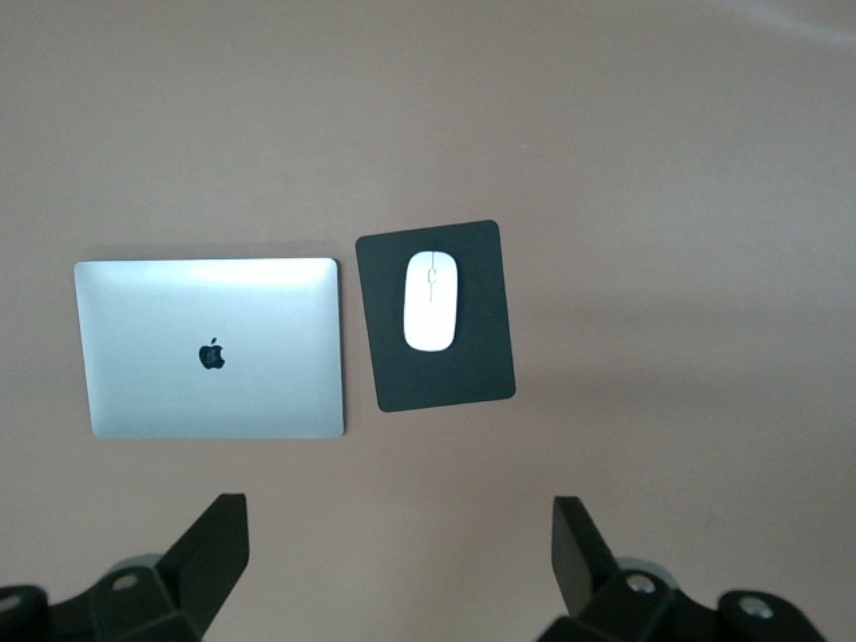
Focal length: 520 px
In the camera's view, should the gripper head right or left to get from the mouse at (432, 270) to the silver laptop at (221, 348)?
left
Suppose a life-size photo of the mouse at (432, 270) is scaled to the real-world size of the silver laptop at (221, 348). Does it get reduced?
no
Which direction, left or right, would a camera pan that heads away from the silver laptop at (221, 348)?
right
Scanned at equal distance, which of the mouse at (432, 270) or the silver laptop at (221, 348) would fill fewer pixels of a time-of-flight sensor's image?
the mouse
